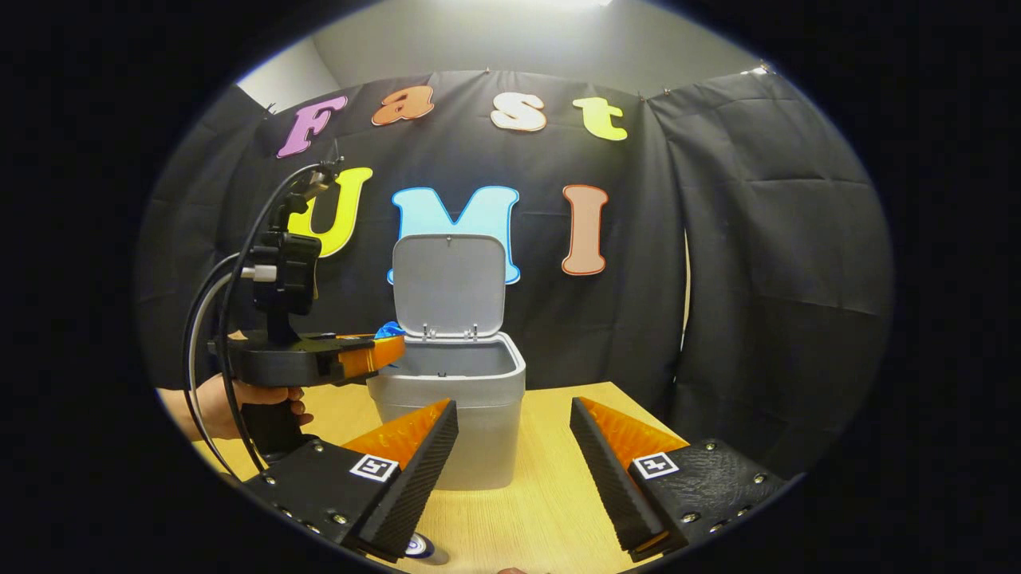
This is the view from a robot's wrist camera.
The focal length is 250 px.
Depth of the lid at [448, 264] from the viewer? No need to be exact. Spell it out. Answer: forty-one centimetres
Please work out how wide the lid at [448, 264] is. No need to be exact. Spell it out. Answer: nineteen centimetres
